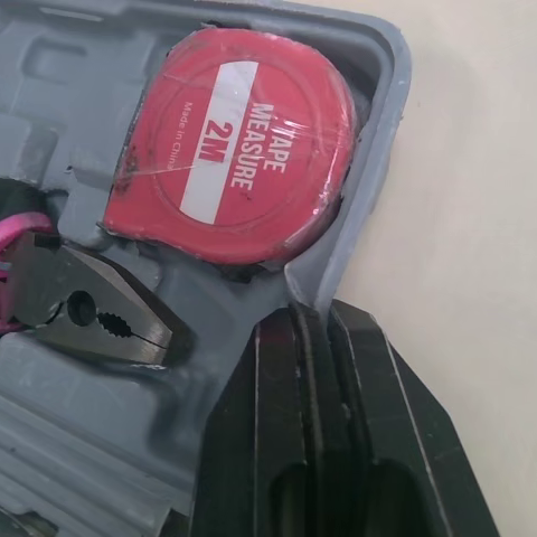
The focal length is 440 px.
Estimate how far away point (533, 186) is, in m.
0.104
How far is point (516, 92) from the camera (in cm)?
10.9
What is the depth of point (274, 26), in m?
0.107
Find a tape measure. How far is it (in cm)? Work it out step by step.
Location: (237, 156)
Edges: (206, 259), (272, 34)
Size in the image = √((272 - 206)² + (259 - 34)²) = 234 px
Real size ≈ 5.3 cm
Distance from the camera = focal length · real size / size in the image = 440 · 5.3 / 234 = 10.0 cm
